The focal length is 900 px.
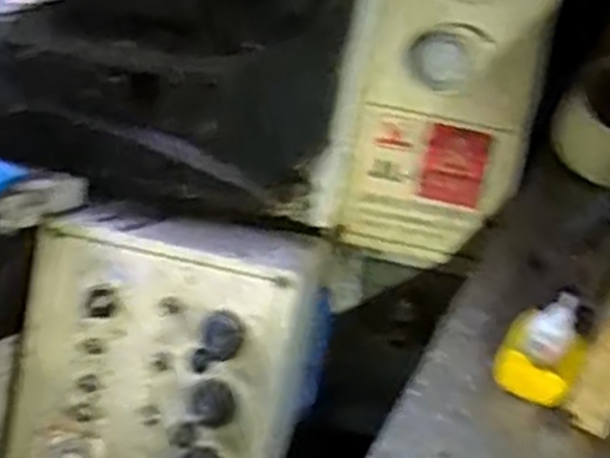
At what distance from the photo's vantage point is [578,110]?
0.900m

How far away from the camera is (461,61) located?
2.995 feet

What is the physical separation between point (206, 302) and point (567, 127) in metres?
0.409

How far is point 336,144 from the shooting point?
3.040 ft

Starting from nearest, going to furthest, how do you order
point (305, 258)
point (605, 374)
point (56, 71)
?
point (605, 374), point (56, 71), point (305, 258)

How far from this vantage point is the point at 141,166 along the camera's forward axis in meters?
0.947

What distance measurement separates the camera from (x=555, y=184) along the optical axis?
91.6 cm

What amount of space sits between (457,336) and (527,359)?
0.272 ft

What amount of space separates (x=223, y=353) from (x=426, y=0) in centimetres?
41.5

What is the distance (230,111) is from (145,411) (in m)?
0.309

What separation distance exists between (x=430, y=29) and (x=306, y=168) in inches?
7.47

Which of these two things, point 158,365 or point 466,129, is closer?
point 158,365

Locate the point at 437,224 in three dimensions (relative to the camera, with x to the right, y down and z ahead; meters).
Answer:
(0.141, -0.004, 0.953)

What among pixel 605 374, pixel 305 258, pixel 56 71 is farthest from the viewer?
pixel 305 258

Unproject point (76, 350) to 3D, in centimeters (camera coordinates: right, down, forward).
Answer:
(-19.5, 10.4, 78.5)

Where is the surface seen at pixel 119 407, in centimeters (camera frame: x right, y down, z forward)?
(-15.9, 15.3, 78.5)

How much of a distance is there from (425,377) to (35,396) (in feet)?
1.130

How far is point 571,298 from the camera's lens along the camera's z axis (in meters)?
0.763

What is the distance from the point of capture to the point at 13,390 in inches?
32.82

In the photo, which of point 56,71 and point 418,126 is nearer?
point 56,71

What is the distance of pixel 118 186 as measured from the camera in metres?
0.958

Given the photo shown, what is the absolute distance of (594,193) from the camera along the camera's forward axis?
0.902m

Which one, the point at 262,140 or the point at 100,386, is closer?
the point at 100,386
